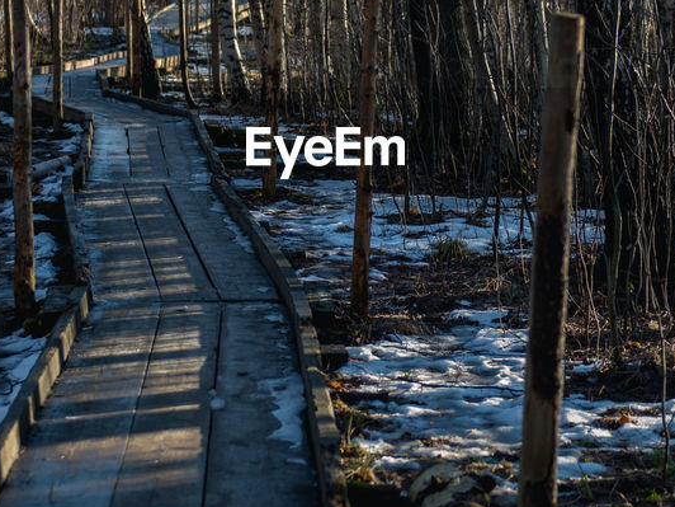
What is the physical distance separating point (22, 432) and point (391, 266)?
3805 mm

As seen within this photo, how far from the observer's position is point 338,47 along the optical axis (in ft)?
39.8

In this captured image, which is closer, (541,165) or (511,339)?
(541,165)

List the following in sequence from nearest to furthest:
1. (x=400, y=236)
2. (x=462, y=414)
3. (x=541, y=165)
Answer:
(x=541, y=165) → (x=462, y=414) → (x=400, y=236)

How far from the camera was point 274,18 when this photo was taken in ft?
26.0

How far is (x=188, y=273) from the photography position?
21.3 feet

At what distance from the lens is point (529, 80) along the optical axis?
267 inches

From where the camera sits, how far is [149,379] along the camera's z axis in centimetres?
464

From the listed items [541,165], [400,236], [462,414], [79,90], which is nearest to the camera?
[541,165]

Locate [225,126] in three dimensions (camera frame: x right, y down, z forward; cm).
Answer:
(-146, -168, 1386)

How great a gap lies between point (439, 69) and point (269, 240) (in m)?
3.17

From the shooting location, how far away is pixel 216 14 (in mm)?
16521

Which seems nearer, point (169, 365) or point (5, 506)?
point (5, 506)

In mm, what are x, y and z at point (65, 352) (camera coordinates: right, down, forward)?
(-1208, 431, 4924)

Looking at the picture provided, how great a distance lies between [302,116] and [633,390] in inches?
372

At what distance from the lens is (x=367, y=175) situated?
216 inches

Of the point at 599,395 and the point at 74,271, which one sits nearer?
the point at 599,395

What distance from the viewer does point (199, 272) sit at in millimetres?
6511

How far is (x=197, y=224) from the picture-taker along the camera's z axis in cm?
792

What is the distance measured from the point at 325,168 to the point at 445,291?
526 centimetres

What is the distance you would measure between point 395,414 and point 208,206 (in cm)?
431

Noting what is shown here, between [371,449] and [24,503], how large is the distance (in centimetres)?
134

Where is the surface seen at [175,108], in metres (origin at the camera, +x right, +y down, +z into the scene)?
(-2.18, -1.98, 14.36)
